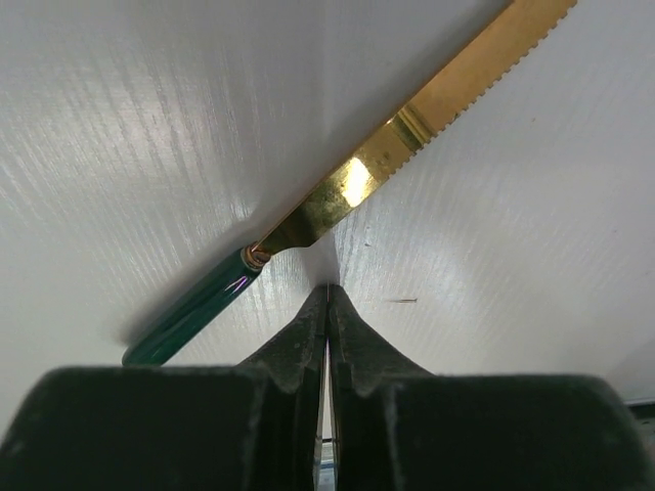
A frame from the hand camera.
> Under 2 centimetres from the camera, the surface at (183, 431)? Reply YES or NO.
NO
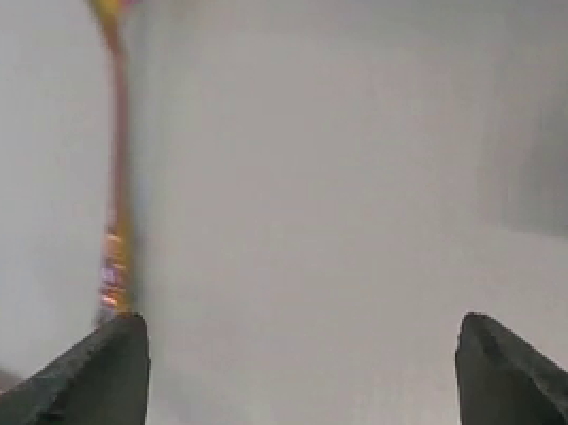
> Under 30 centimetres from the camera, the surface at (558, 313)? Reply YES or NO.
YES
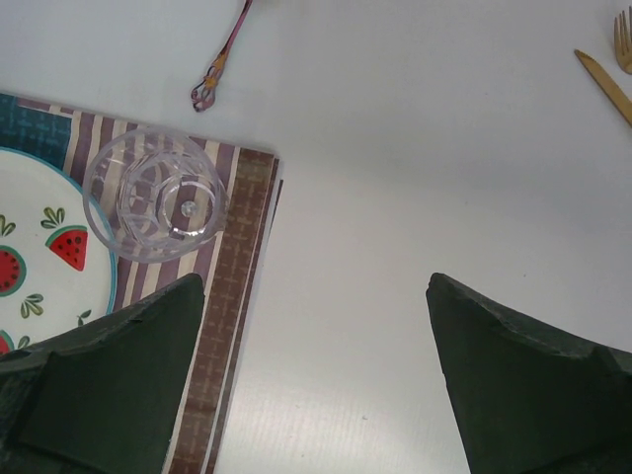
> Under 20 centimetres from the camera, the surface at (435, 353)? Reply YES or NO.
NO
